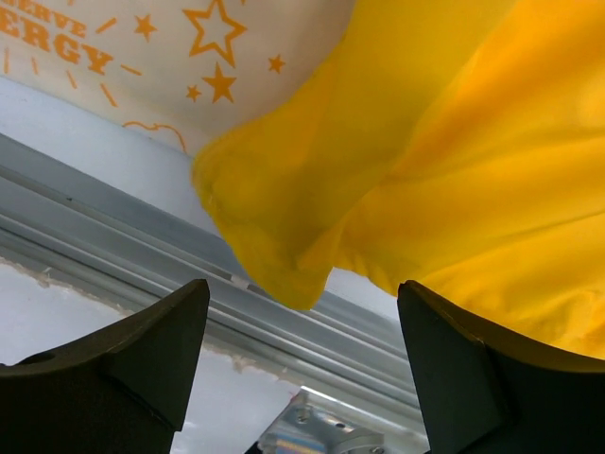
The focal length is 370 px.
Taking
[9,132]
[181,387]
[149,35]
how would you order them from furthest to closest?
[9,132]
[149,35]
[181,387]

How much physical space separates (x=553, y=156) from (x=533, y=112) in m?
0.020

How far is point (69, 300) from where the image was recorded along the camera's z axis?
23.2cm

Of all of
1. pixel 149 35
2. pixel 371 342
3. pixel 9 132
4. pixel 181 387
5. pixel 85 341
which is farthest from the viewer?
pixel 371 342

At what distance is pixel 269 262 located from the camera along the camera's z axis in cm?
15.4

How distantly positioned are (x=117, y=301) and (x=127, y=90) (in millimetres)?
135

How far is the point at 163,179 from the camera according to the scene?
184 mm

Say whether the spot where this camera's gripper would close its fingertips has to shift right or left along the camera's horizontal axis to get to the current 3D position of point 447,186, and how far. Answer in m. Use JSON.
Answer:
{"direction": "right", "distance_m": 0.061}

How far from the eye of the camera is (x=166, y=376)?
0.104 metres

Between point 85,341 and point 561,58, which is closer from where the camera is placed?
point 85,341

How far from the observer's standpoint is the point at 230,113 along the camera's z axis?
16.1 centimetres

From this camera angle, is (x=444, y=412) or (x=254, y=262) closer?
(x=444, y=412)

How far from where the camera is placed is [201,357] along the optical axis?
248 millimetres

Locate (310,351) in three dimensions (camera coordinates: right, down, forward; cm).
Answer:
(0.1, 7.8, 24.3)

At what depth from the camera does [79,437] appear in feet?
0.215

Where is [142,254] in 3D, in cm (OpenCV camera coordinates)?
(-9.7, 1.3, 21.4)

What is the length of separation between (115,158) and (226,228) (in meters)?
0.068

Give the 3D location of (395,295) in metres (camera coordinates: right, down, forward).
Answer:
(0.045, 0.033, 0.195)

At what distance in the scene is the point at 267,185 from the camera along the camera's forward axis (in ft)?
0.465

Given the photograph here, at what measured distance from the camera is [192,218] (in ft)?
0.641

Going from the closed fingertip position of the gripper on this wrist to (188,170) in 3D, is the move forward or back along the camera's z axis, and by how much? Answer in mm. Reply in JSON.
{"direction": "forward", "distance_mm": 32}

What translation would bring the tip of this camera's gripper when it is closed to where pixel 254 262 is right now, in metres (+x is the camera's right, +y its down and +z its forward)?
(-0.021, -0.008, 0.011)

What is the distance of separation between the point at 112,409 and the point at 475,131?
0.143 metres

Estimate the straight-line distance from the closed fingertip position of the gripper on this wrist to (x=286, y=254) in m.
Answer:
0.014

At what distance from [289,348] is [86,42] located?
0.197 metres

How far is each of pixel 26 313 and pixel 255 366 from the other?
0.507 feet

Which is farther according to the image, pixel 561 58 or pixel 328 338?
pixel 328 338
